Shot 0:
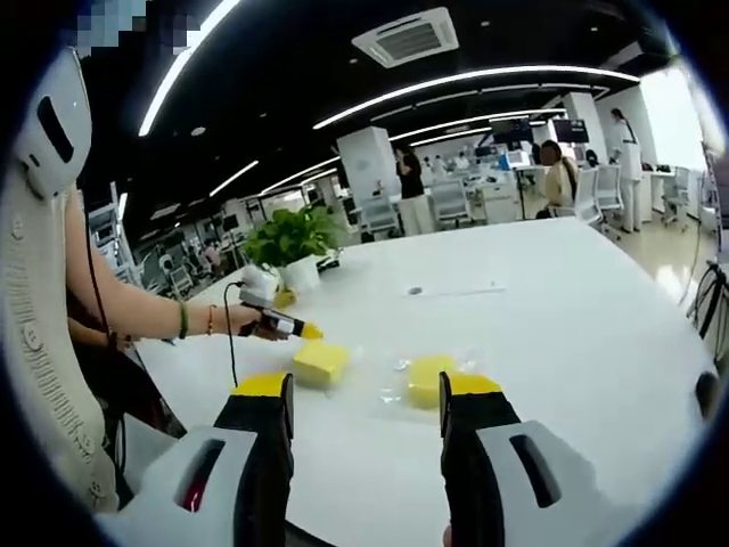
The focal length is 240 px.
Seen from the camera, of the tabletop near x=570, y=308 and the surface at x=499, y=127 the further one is the surface at x=499, y=127.
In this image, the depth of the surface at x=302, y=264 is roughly 86 centimeters.
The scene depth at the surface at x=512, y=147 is 273 centimeters.
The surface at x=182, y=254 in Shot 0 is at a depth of 448 centimeters.
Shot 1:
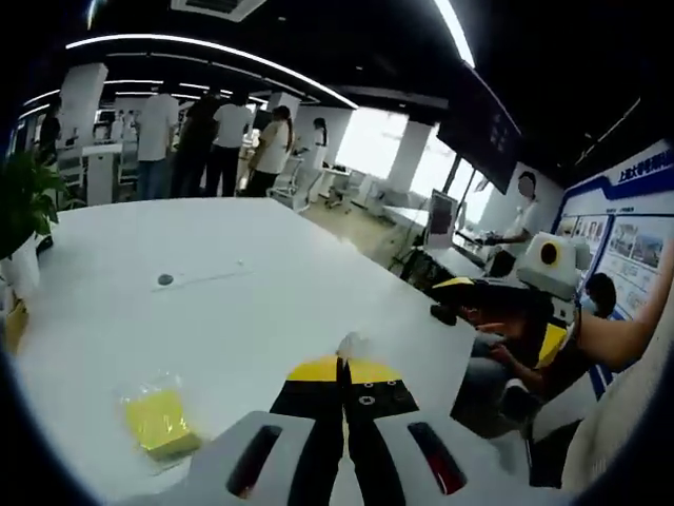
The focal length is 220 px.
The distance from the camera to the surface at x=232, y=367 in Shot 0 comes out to 50 centimeters.
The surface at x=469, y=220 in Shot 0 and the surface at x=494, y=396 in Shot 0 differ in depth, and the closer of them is the surface at x=494, y=396 in Shot 0.
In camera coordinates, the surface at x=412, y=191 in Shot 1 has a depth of 464 centimeters.
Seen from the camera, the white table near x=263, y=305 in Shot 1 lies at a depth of 46 centimeters.
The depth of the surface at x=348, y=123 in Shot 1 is 535 centimeters.
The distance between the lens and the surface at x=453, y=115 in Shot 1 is 59 centimeters.
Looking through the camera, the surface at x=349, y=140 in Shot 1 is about 538 centimeters away.
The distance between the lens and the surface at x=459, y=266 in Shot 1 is 86 centimeters.
